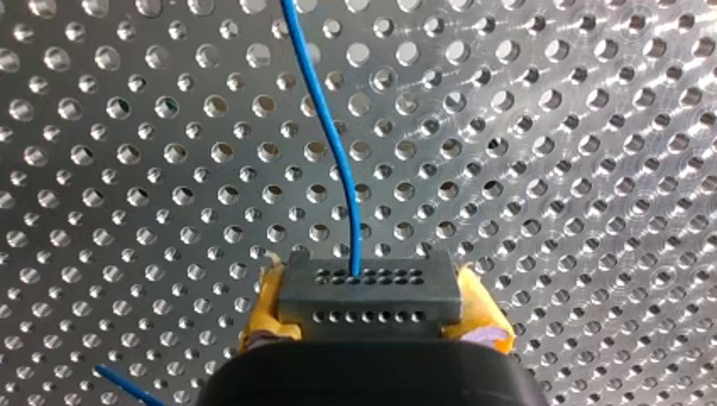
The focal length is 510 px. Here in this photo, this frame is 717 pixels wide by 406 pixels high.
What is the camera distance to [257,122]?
217 millimetres

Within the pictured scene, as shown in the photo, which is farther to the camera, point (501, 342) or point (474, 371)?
point (501, 342)

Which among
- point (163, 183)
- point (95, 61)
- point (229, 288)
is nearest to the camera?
point (95, 61)

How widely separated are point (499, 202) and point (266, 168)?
0.108 meters

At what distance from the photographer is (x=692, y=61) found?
21.1 centimetres

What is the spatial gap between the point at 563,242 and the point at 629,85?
7.6 centimetres

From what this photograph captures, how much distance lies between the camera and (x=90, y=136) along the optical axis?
218 mm

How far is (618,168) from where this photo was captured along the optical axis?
9.08 inches

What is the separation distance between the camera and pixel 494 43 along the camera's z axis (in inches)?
8.08

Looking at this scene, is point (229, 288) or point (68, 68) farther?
point (229, 288)

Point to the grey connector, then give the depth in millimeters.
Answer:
(369,291), 119 millimeters

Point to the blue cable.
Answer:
(339, 153)

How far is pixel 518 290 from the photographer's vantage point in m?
0.258

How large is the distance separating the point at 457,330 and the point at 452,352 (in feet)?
0.120

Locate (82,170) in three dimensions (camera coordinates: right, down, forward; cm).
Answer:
(-12.2, -2.1, 22.4)

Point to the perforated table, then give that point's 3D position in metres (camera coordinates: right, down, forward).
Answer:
(550,170), at (0.086, -0.021, 0.230)

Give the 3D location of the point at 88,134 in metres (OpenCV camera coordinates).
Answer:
(-0.115, -0.035, 0.217)

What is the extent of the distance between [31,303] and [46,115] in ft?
0.328

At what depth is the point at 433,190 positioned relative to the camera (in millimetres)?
233

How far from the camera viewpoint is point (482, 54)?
0.680 ft
